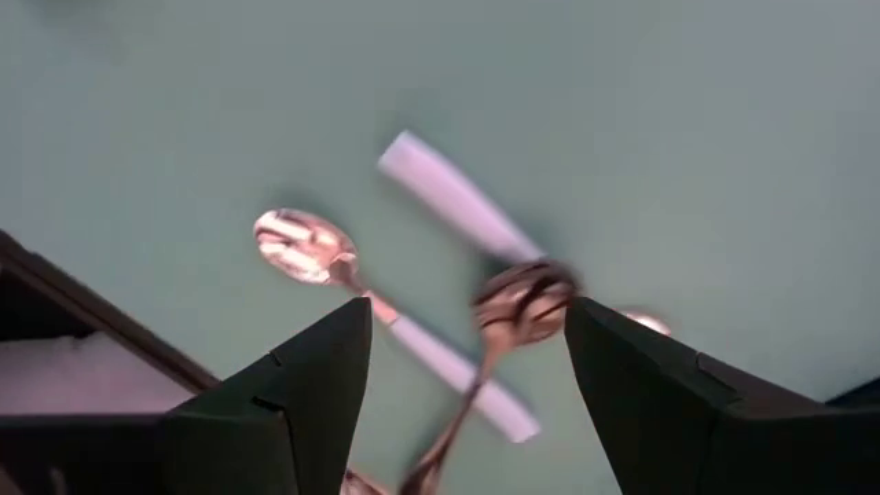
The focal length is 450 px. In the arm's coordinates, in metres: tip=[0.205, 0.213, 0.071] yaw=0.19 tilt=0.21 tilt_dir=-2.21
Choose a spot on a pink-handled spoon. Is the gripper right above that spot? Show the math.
Pink-handled spoon: at (454, 213)
Going straight down, the gripper lands at: (495, 209)
Gap right in the image ≈ -0.016 m
Gap up in the image ≈ -0.003 m
Image right, in the arm's axes = (cos(yaw), sin(yaw)) = (cos(0.19), sin(0.19)) = (0.982, 0.189)
Image up, in the arm's axes = (-sin(yaw), cos(yaw)) = (-0.189, 0.982)
Move = gap right · image right + gap up · image up = -0.016 · (0.982, 0.189) + (-0.003) · (-0.189, 0.982) = (-0.015, -0.006) m
Target = tip + move = (0.205, 0.213) + (-0.015, -0.006) = (0.190, 0.207) m
Distance to move = √((-0.015)² + (-0.006)²) = 0.016 m
Lined up (within 0.02 m)? 0.016 < 0.02, so yes
